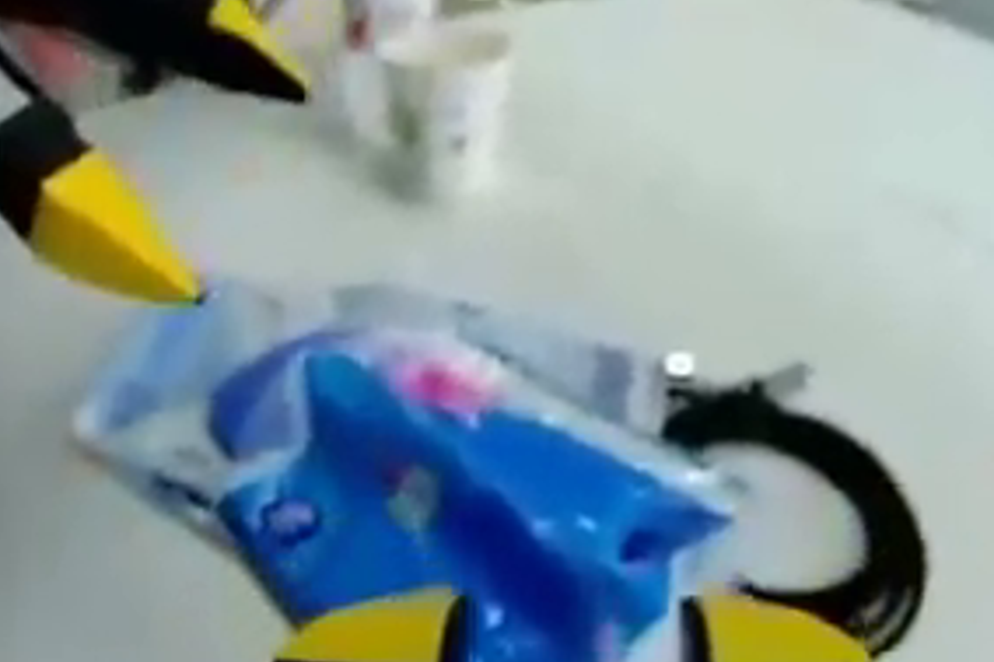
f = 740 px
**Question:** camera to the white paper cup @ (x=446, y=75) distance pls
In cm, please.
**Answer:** 35.9 centimeters

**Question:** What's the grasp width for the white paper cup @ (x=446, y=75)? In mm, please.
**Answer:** 60 millimeters

